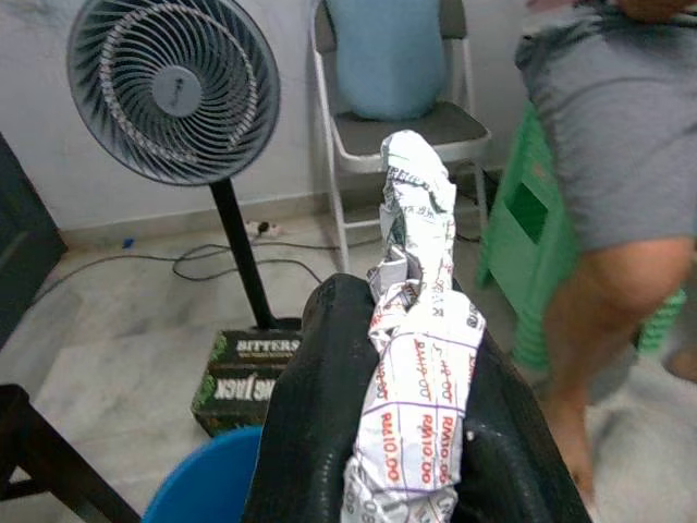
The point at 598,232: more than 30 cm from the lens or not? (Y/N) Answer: Y
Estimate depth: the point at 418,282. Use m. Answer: 0.069 m
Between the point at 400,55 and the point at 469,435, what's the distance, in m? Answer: 1.159 m
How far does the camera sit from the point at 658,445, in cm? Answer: 81.9 cm
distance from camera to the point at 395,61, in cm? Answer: 109.1 cm
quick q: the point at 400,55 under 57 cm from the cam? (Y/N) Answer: N
